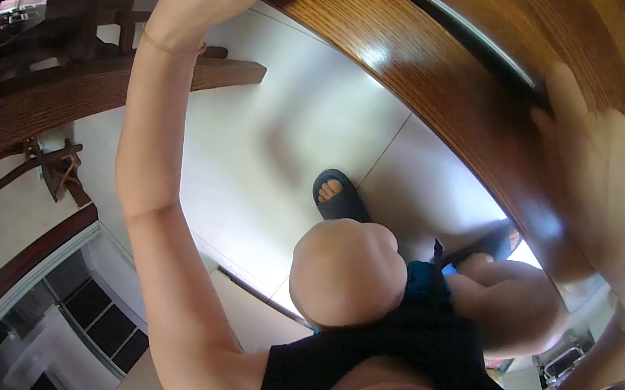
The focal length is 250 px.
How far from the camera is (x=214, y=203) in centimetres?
78.8

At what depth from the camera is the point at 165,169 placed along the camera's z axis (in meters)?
0.203

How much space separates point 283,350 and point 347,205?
456 millimetres

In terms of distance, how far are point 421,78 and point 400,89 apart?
15 millimetres

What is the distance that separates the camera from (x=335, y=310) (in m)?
0.233

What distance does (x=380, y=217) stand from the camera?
650 mm

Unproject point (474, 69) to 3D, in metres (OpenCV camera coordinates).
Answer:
(0.093, -0.071, 0.109)

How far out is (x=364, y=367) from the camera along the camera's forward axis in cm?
20.4

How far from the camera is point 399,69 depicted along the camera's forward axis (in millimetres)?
124

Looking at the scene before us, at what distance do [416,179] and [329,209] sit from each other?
240 millimetres

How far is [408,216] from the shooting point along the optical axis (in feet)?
2.070

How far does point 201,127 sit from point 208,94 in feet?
0.355

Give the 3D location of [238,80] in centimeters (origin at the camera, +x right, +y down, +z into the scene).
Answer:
(-19.4, -29.2, 58.2)

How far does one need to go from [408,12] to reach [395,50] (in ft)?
0.086

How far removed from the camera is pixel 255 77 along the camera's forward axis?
0.575 meters

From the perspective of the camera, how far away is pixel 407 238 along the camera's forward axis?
0.648m

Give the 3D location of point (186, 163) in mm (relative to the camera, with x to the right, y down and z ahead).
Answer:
(-410, -99, 745)
